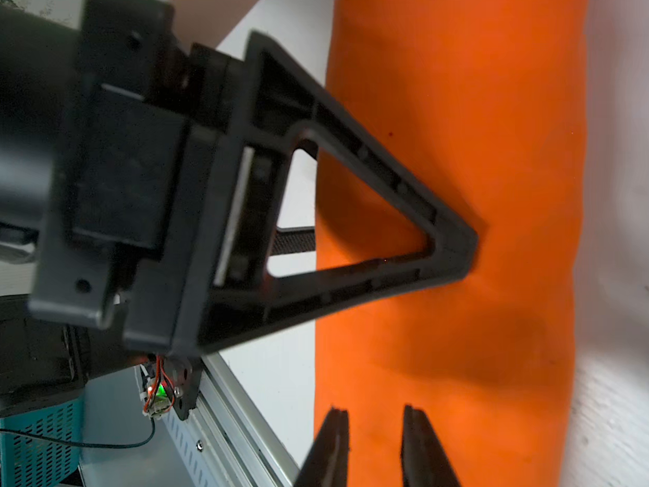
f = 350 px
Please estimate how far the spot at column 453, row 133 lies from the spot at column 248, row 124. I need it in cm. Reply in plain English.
It's about 5.8 centimeters.
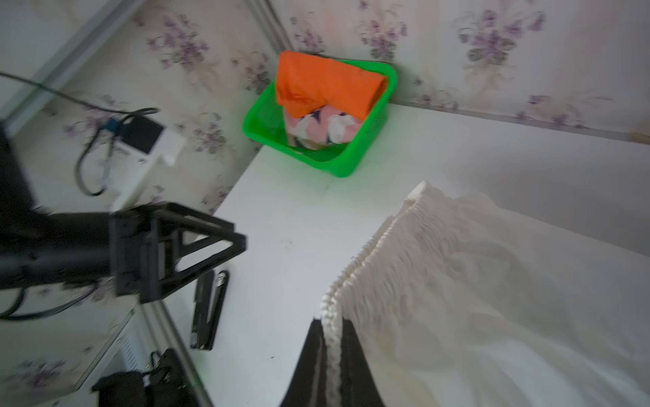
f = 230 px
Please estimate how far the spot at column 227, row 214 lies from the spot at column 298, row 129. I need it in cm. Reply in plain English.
It's about 28.3 centimeters.
